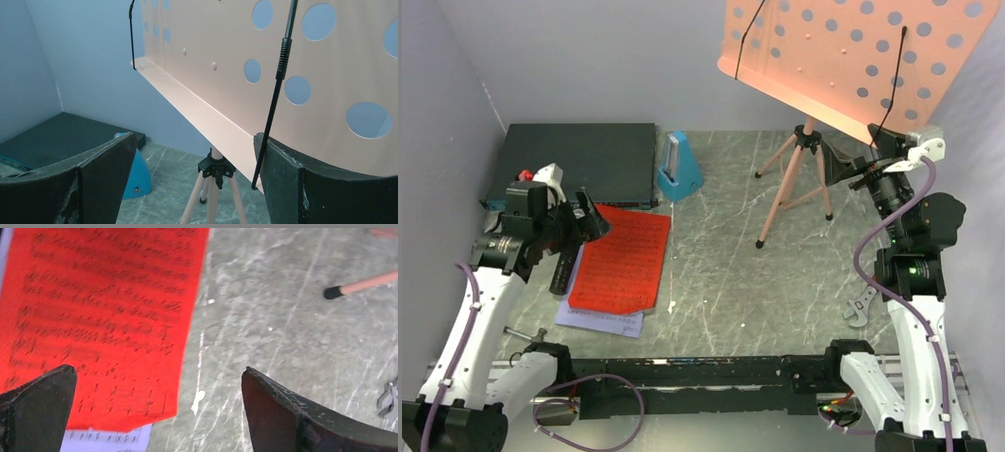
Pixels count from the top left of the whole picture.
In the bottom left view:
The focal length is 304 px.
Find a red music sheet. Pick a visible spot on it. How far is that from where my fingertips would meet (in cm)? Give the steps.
Where the fingertips would meet: at (157, 371), depth ≈ 14.9 cm
Red music sheet: at (105, 292), depth ≈ 33.4 cm
Forward = object depth − fingertip depth = 33.4 − 14.9 = 18.5 cm
Right of the fingertips ≈ -6.5 cm
Down from the fingertips ≈ -6.6 cm
Total distance = √(forward² + right² + down²) = √(18.5² + (-6.5)² + (-6.6)²) = 20.7 cm
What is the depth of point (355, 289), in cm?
44.8
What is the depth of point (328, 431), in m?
0.073
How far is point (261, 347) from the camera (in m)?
0.443
